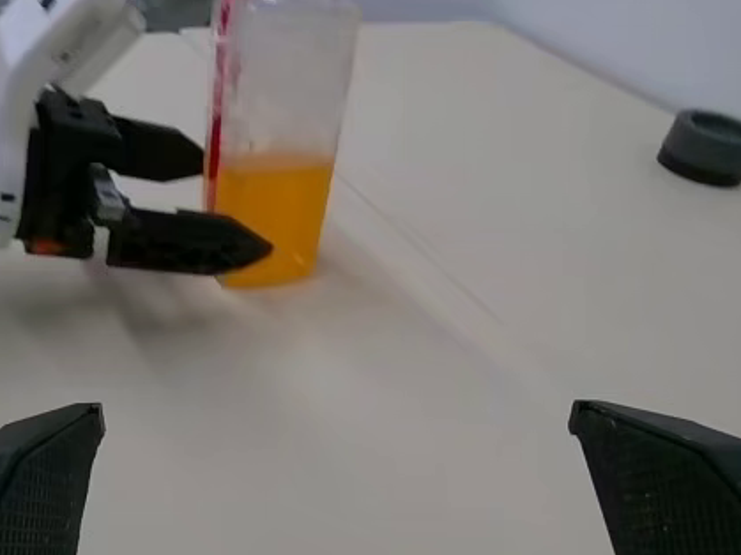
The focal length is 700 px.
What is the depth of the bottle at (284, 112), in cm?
30.5
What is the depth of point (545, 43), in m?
0.707
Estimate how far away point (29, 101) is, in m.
0.250
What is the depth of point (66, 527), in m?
0.087
